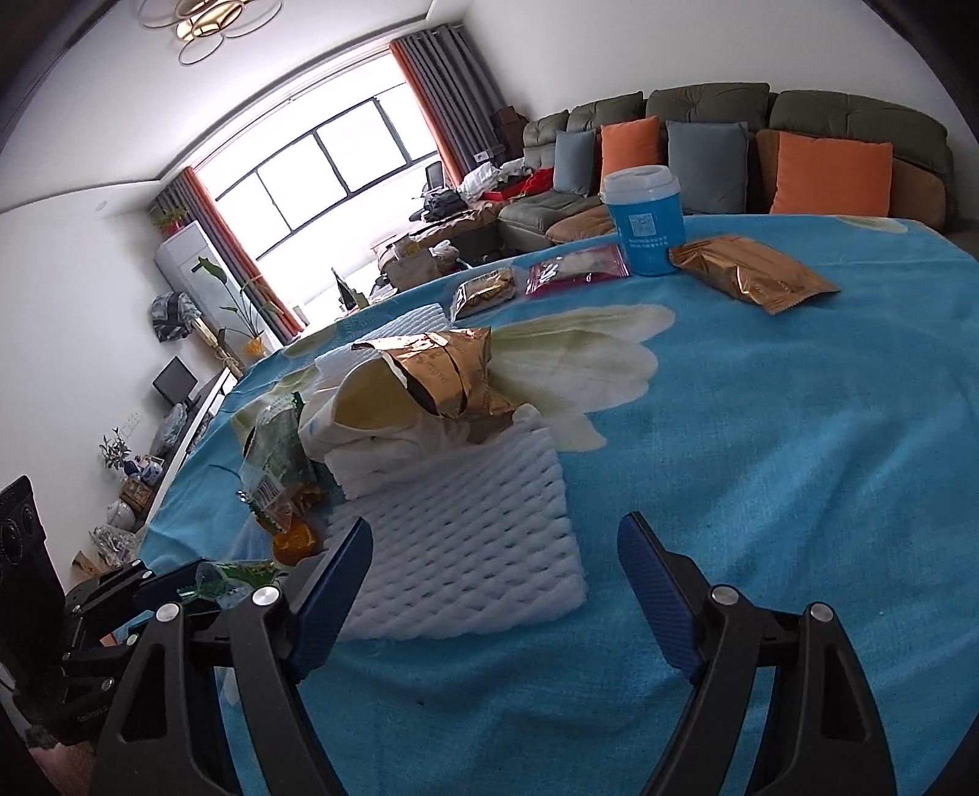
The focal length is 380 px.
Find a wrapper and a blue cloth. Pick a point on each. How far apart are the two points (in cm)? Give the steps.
Wrapper: at (487, 291), depth ≈ 29.8 cm
Blue cloth: at (800, 452), depth ≈ 11.0 cm
Gap in the image plane ≈ 17.3 cm
Depth gap = 29.8 - 11.0 = 18.8 cm
Distance = sqrt(gap in the image plane^2 + depth gap^2) = sqrt(17.3^2 + 18.8^2) = 25.5 cm
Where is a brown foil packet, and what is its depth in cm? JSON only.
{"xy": [440, 366], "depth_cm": 16.7}
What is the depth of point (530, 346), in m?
0.235
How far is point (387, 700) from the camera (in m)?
0.108
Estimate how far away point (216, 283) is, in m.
2.575
